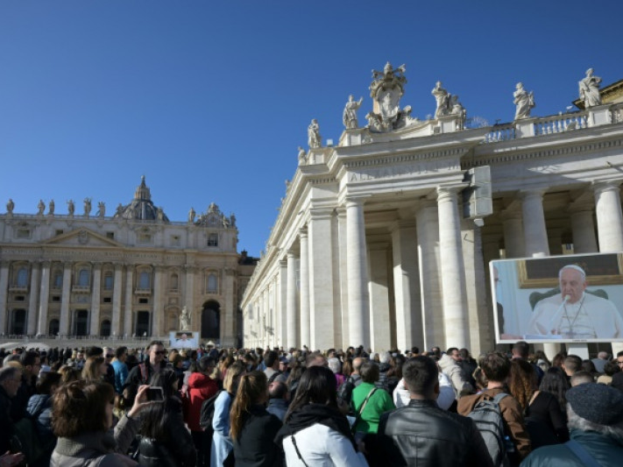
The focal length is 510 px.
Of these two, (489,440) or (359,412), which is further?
(359,412)

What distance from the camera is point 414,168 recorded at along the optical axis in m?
17.1

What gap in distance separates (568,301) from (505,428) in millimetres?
11428

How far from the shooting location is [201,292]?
73.3 metres

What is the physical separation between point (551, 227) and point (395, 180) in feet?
29.8

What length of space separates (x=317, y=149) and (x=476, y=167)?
20.9 feet

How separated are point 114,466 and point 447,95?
57.6 feet

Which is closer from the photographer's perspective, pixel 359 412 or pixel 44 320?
pixel 359 412

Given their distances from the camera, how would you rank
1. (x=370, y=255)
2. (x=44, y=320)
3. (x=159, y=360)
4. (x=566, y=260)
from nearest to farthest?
1. (x=159, y=360)
2. (x=566, y=260)
3. (x=370, y=255)
4. (x=44, y=320)

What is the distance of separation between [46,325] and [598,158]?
66499 mm

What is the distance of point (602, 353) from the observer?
33.4 ft

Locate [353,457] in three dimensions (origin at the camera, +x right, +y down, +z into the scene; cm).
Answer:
(26, 138, 314)

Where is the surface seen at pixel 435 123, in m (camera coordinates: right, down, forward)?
(4.31, -3.85, 17.78)

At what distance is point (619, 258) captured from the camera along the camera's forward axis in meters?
13.6

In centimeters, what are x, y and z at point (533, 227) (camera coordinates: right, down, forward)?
(737, -20, 1694)

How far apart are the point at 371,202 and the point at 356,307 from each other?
406cm

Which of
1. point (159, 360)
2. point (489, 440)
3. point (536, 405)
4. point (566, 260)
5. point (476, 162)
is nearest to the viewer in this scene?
point (489, 440)

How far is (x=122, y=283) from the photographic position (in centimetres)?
6912

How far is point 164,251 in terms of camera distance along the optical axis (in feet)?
234

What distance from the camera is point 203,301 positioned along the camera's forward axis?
73.3 meters

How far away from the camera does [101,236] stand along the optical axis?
226ft

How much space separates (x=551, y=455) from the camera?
2.26 meters

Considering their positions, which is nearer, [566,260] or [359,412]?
[359,412]
